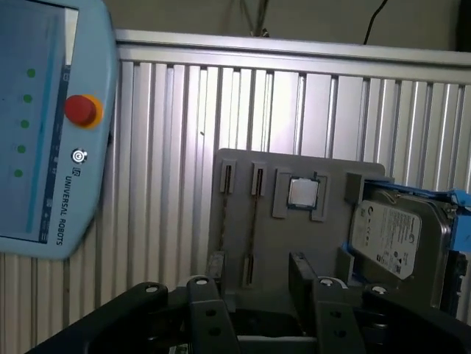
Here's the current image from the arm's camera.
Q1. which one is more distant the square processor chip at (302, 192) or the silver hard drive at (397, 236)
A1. That would be the square processor chip.

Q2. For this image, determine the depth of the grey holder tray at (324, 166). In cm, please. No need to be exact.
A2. The depth is 35 cm.

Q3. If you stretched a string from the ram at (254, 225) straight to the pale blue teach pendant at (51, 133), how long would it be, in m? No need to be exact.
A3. Roughly 0.25 m.

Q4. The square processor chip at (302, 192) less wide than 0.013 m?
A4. No

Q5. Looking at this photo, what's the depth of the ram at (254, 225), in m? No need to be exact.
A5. Somewhere near 0.35 m.

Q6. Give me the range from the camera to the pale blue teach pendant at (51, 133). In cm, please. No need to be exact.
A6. Around 32 cm.

